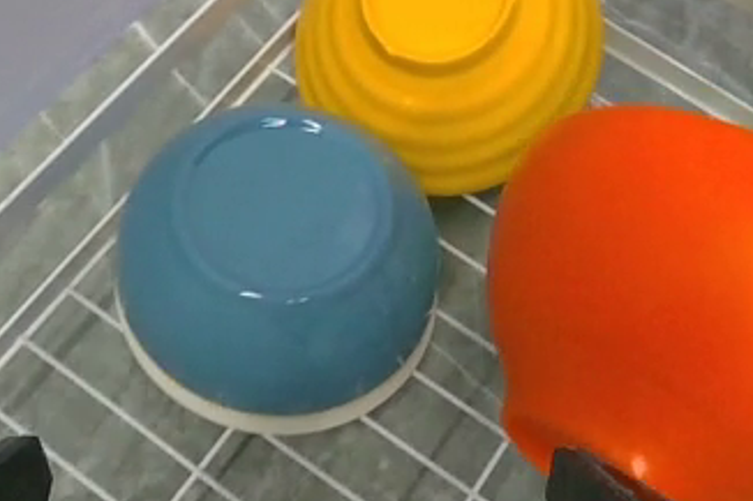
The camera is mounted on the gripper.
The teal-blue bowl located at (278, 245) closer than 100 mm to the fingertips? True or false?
False
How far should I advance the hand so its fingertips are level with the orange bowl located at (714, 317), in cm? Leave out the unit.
2.9
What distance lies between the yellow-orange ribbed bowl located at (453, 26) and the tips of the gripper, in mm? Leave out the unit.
227
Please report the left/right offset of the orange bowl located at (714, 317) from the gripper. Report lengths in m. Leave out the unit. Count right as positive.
0.075
